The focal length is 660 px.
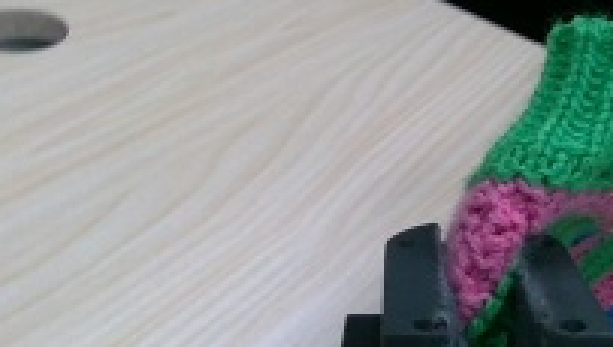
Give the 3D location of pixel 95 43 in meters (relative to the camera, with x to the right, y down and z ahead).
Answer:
(-0.112, -0.069, 0.388)

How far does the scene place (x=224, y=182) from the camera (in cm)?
30.6

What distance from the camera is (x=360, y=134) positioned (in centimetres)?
34.6

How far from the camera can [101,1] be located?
1.405 feet

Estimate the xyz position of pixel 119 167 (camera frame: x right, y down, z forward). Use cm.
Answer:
(-8.1, -0.2, 30.7)

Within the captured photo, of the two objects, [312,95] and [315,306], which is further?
[312,95]

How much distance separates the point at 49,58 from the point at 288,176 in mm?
149

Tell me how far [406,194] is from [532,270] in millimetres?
223

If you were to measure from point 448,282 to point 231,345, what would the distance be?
157 millimetres

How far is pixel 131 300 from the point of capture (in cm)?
24.8

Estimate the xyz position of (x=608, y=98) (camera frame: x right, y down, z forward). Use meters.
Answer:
(0.047, -0.012, 0.098)

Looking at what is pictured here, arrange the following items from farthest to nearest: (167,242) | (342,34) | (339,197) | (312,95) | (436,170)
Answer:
(342,34) > (312,95) > (436,170) > (339,197) > (167,242)

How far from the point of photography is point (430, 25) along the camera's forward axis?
1.507 ft

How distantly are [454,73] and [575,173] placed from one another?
0.321 metres

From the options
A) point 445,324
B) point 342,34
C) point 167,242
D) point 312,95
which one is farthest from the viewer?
point 342,34

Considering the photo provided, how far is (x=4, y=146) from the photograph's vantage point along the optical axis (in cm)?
31.1

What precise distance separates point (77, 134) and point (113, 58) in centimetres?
7.0

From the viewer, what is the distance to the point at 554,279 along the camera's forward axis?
0.086 meters

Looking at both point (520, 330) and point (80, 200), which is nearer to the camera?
point (520, 330)

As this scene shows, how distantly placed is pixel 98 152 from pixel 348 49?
171mm

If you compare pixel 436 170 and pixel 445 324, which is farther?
pixel 436 170

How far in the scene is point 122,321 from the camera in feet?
0.790

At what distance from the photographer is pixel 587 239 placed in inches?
4.58
